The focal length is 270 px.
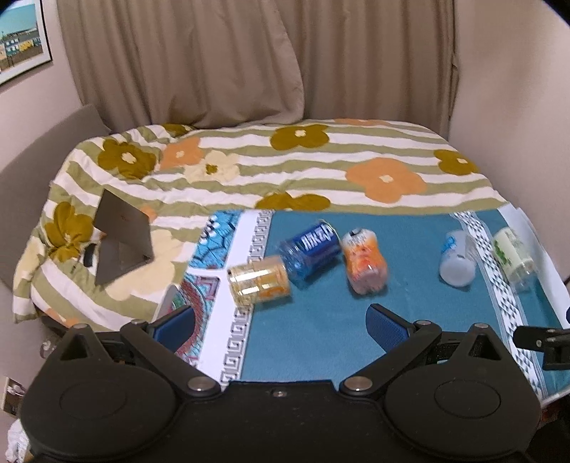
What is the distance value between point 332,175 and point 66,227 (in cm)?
105.3

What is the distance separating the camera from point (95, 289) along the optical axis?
2.216ft

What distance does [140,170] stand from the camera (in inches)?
42.47

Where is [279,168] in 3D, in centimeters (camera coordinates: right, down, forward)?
(-0.3, -30.0, 98.4)

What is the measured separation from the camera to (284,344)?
13.22 inches

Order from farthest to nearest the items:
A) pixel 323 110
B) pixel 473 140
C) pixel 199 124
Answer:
pixel 199 124 → pixel 323 110 → pixel 473 140

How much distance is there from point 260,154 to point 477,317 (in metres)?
0.98

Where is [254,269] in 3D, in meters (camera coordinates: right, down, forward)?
(-0.034, 0.030, 0.354)

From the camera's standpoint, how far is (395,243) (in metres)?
0.44

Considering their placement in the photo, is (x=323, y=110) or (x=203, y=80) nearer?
(x=203, y=80)

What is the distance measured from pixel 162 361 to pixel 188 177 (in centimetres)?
104.5

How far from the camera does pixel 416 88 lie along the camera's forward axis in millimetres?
1165

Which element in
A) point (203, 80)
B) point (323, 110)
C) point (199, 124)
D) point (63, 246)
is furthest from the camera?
point (199, 124)

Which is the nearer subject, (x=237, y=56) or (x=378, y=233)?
(x=378, y=233)

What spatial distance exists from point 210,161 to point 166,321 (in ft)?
3.58

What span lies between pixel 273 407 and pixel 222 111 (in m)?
1.56

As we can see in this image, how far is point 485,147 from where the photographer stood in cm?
92.3

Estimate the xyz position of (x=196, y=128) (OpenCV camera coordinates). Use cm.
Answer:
(-51.5, -73.3, 147.3)

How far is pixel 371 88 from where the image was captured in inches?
47.86

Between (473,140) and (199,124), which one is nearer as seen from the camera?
(473,140)

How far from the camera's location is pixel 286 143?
3.568 feet

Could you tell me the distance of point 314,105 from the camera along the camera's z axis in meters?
1.32

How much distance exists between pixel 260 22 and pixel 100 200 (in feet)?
3.49
